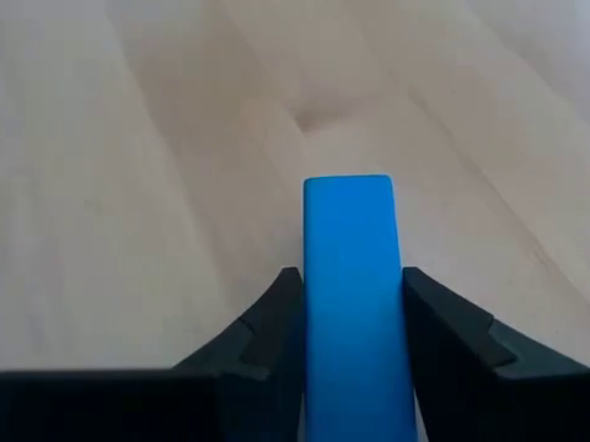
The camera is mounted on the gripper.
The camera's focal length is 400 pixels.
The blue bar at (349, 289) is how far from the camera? 0.094 metres
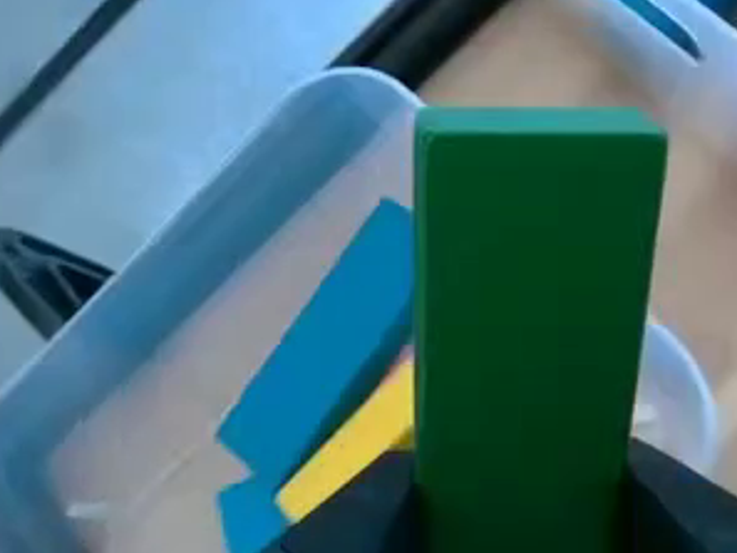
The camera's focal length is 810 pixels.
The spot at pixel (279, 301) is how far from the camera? 0.291 metres
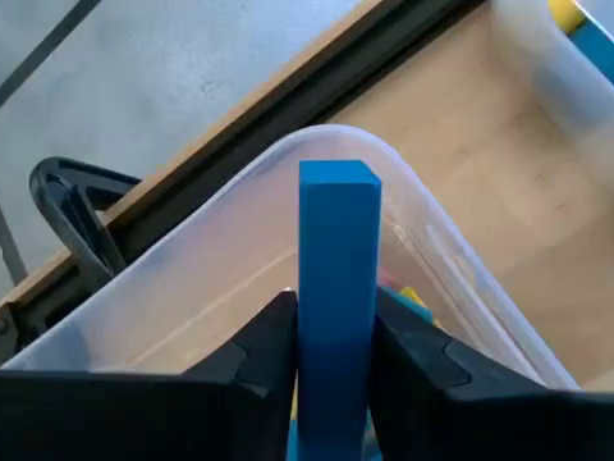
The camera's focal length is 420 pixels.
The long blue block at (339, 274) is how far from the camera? 0.077 metres
